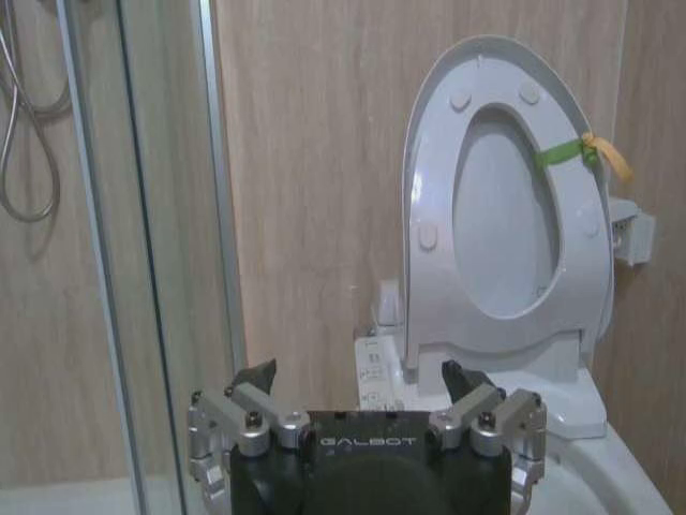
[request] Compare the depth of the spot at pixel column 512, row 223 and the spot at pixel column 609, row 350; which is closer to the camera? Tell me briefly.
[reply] the spot at pixel column 512, row 223
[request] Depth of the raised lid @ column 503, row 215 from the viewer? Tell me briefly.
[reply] Around 69.5 cm.
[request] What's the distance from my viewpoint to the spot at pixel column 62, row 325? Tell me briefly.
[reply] Around 94.7 cm.
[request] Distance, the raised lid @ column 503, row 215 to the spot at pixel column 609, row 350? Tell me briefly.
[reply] 62.2 cm
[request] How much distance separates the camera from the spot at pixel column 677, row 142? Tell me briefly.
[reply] It's about 81.0 cm away.
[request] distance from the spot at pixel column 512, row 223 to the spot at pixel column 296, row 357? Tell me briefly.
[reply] roughly 61.1 cm
